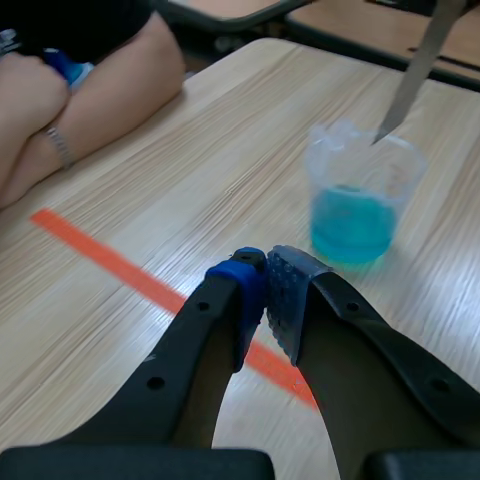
### Is the width of the cup under 4 cm?
no

### Down or up: in the picture, where is the cup compared with the strip?
up

### If the cup stays put, which way does the strip go to reach it, right or left?
right

